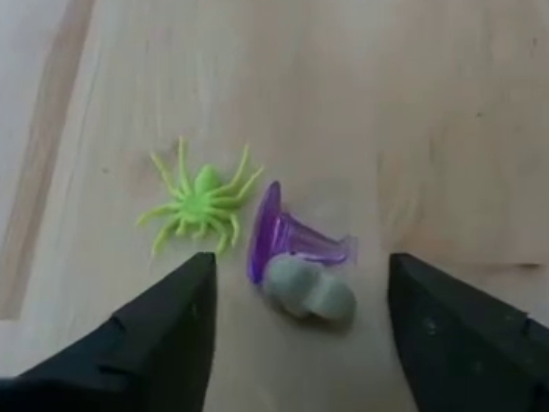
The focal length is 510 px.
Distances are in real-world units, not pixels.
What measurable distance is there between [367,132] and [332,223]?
2.6cm

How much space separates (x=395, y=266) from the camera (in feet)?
0.336

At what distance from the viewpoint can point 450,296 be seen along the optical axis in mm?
85

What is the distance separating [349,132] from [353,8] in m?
0.042

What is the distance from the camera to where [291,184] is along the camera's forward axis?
0.411ft

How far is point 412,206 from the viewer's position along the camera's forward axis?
0.389 ft

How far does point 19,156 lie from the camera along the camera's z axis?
140 millimetres

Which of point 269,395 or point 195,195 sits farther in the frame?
point 195,195

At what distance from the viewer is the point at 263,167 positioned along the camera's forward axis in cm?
12.8

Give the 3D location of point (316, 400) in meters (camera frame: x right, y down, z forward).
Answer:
(0.008, 0.040, 0.105)

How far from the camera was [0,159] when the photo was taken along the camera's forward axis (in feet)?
0.461

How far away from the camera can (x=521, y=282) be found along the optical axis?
0.109 metres

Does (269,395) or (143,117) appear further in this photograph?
(143,117)

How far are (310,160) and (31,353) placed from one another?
8.1 centimetres

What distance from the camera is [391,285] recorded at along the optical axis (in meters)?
0.106

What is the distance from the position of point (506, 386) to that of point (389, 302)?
0.041 meters

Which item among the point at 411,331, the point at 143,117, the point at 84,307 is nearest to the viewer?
the point at 411,331

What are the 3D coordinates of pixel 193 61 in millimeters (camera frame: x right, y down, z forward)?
(-24, -42, 146)

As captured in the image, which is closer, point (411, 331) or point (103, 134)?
point (411, 331)

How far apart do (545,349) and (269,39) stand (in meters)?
0.109

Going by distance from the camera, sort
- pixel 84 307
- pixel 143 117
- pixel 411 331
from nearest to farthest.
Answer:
pixel 411 331, pixel 84 307, pixel 143 117

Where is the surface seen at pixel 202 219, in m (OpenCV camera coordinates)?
(-0.018, 0.003, 0.123)

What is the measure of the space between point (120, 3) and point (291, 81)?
67mm
